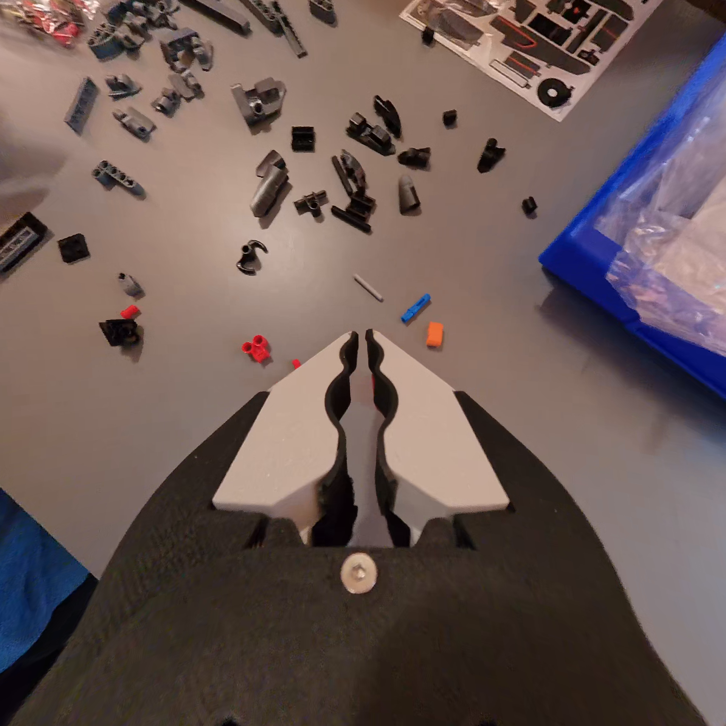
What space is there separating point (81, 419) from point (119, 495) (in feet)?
0.179

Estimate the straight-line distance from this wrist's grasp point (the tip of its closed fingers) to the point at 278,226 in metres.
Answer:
0.118

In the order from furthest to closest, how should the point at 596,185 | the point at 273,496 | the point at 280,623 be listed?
the point at 596,185
the point at 273,496
the point at 280,623

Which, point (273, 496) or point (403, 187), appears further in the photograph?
point (403, 187)

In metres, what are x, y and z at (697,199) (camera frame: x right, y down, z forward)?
(0.171, -0.084, 0.155)

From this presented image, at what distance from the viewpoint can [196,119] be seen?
0.226 metres

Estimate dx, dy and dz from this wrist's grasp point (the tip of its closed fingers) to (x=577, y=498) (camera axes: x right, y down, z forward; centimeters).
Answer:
(13.0, 9.7, 3.3)

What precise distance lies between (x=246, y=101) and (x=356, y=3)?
0.424ft

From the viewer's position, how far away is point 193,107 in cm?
22.7

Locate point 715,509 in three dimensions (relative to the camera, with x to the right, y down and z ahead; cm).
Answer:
(21.3, 8.8, 18.4)

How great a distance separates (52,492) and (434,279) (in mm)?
276

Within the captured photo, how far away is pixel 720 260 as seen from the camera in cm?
13.7

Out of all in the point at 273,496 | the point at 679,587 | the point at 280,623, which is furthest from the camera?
the point at 679,587

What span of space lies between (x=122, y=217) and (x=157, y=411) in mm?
140

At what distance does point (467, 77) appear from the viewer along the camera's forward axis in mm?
231

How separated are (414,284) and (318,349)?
0.079 meters

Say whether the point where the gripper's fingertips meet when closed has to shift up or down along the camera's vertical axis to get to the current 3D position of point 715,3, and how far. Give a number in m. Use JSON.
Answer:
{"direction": "up", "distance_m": 0.267}

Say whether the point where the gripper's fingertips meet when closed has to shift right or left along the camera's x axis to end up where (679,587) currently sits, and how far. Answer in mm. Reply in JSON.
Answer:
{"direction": "right", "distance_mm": 184}

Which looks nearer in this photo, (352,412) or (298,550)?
(298,550)

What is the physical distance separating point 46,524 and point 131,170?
0.240m

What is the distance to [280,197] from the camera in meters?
0.216

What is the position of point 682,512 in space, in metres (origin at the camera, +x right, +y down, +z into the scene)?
(0.193, 0.090, 0.184)

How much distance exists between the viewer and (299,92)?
22.9 centimetres

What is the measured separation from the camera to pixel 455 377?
198 millimetres

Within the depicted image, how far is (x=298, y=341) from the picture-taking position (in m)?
0.201

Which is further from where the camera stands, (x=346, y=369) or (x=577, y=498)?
(x=577, y=498)

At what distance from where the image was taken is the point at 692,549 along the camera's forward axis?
18.1 cm
